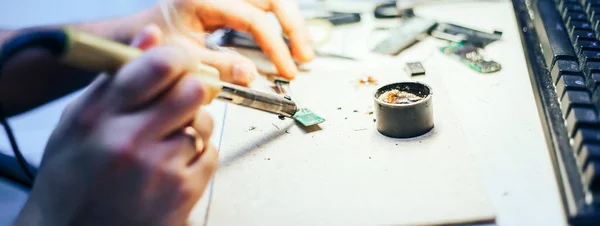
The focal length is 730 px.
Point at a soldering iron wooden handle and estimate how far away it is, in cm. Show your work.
Location: (119, 57)
Edges: (69, 45), (221, 85)
Size in the image = sqrt((221 - 69)^2 + (85 - 45)^2) = 157 px
Physical size ≈ 8.7 cm
Depth = focal length * physical size / size in the image = 730 * 8.7 / 157 = 40.5 cm
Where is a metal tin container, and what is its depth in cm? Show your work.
Location: (404, 111)
Edges: (377, 121), (431, 101)
Size in the image = sqrt((431 - 377)^2 + (121 - 101)^2) = 58 px
Physical size ≈ 4.2 cm
Depth = focal length * physical size / size in the image = 730 * 4.2 / 58 = 52.9 cm
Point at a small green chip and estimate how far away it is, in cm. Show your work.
Location: (471, 57)
Edges: (442, 47), (498, 70)
Size in the image = sqrt((498 - 442)^2 + (70 - 47)^2) = 61 px
Physical size ≈ 5.5 cm
Depth = focal length * physical size / size in the image = 730 * 5.5 / 61 = 65.8 cm
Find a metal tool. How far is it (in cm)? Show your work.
Location: (258, 100)
Edges: (221, 90), (297, 110)
Size in the image = sqrt((297 - 221)^2 + (110 - 90)^2) = 79 px
Physical size ≈ 5.9 cm
Depth = focal length * physical size / size in the image = 730 * 5.9 / 79 = 54.5 cm
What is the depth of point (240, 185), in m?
0.507
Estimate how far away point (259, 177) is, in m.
0.513
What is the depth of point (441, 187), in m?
0.477
